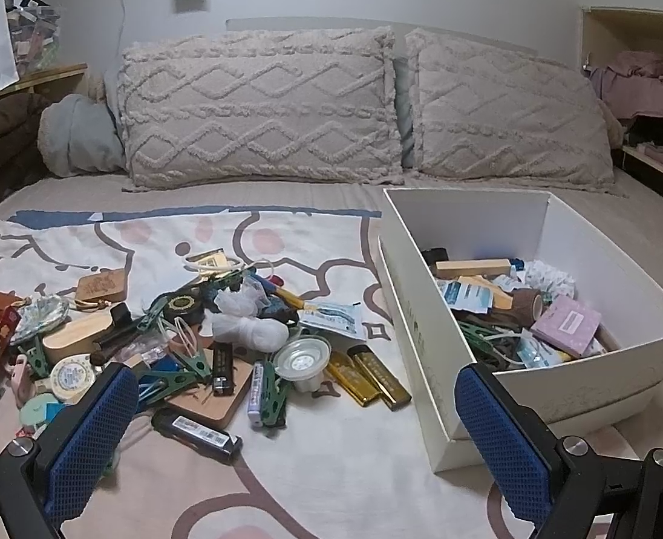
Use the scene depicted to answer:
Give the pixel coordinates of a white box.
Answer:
[617, 381]

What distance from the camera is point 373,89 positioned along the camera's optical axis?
2.594ft

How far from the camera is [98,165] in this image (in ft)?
2.689

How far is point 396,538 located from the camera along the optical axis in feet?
0.683

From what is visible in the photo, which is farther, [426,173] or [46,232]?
[426,173]

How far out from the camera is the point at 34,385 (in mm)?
285

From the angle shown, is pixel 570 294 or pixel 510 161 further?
pixel 510 161

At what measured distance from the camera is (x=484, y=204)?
47.1cm

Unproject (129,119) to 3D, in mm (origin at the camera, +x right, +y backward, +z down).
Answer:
(-464, -722, -348)

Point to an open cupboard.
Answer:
(659, 103)

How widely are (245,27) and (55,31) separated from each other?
63.2cm

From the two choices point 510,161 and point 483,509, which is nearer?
point 483,509

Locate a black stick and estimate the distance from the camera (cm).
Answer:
(199, 437), 26.5 cm

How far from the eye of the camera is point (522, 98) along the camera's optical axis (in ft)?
2.662

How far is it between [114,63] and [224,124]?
1.291 feet

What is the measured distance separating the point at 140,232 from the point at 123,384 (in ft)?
1.654

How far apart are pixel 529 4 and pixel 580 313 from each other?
4.291 feet

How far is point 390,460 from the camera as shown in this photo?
26.8 cm

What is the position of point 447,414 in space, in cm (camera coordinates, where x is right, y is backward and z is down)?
(8.5, -24.5, 10.3)

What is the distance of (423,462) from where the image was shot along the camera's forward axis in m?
0.267
